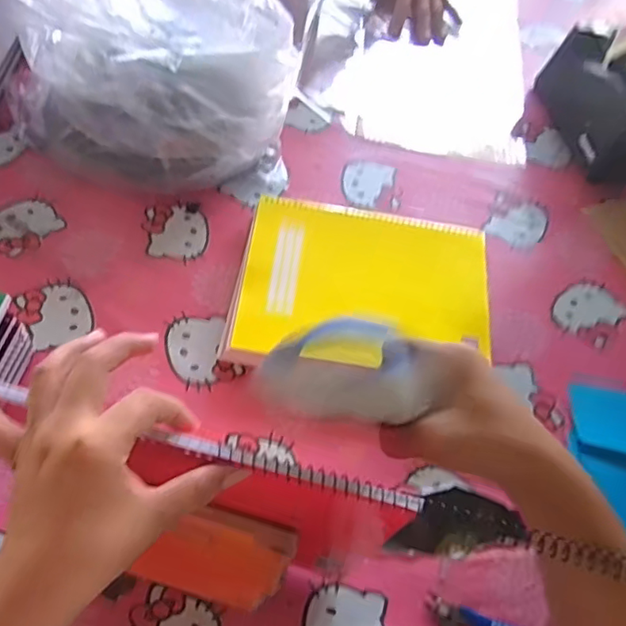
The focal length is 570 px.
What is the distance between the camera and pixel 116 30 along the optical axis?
59.0 cm

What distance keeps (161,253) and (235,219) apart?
9.8 centimetres

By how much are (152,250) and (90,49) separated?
8.09 inches

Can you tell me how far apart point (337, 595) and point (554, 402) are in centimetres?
29.8

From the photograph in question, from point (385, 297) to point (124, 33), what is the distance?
37.6cm

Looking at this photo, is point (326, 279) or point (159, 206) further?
point (159, 206)

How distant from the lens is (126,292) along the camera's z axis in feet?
1.946

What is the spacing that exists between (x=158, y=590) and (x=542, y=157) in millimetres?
731

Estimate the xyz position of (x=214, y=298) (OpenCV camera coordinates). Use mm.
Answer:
(-107, -14, 609)

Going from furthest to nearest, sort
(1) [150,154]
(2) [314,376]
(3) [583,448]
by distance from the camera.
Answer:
(1) [150,154] > (3) [583,448] > (2) [314,376]

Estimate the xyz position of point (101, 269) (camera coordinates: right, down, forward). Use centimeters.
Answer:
(-23.1, -4.7, 60.8)

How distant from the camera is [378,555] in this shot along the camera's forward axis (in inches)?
18.95

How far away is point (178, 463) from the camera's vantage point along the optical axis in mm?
291

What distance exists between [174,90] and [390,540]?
0.504 m

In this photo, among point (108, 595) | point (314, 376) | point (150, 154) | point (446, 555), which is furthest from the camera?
point (150, 154)

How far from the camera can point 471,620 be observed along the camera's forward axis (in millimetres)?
459

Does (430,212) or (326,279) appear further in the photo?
(430,212)

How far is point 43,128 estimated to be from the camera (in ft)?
2.252

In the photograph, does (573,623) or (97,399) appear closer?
(97,399)

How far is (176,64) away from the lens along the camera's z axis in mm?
586

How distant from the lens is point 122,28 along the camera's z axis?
0.592 m

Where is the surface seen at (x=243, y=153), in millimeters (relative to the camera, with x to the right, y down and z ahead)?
(-82, -179, 669)

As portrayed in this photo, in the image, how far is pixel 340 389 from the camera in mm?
312
